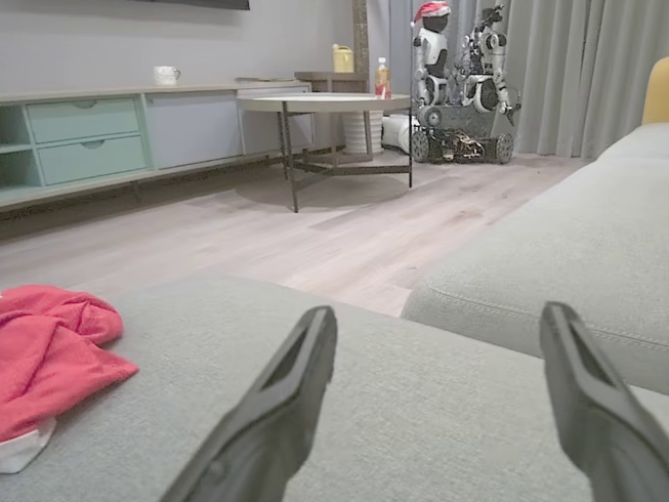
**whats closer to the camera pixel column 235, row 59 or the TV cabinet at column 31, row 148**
the TV cabinet at column 31, row 148

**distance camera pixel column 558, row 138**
11.5 feet

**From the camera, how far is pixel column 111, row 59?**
8.2 feet

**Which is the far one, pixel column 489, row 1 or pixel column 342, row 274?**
pixel column 489, row 1

